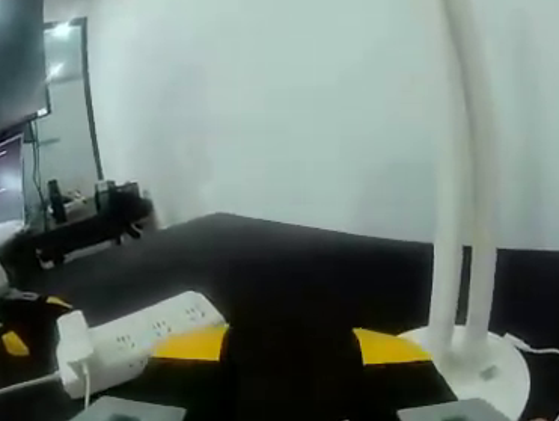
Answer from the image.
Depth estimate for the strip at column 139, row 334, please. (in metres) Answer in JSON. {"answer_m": 0.307}
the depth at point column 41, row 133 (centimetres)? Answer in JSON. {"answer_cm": 210.2}
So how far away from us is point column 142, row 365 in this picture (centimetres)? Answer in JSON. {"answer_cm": 27.9}
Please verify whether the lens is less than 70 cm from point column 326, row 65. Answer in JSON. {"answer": true}
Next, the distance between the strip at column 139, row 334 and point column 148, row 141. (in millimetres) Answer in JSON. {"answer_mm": 1204}
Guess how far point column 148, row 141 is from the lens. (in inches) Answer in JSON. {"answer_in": 52.6}
